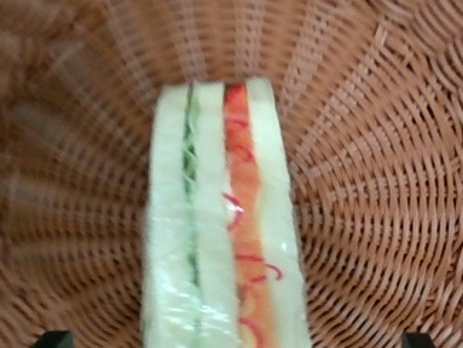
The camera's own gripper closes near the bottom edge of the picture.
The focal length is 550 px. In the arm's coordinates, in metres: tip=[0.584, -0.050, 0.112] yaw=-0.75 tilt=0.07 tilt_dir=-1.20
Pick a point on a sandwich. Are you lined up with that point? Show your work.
Sandwich: at (228, 298)
Going straight down, the gripper lands at: (242, 335)
Offset right in the picture ~ -0.004 m
Offset up in the picture ~ 0.009 m
Picture right, in the arm's axes = (cos(yaw), sin(yaw)) = (cos(-0.75), sin(-0.75)) = (0.732, -0.682)
Picture up, in the arm's axes = (-sin(yaw), cos(yaw)) = (0.682, 0.732)
Move = offset right * picture right + offset up * picture up = -0.004 * (0.732, -0.682) + 0.009 * (0.682, 0.732) = (0.003, 0.009) m
New position = tip + move = (0.584, -0.050) + (0.003, 0.009) = (0.587, -0.041) m
Distance to move = sqrt(0.003**2 + 0.009**2) = 0.009 m
Lined up (within 0.02 m)? 0.009 < 0.02, so yes
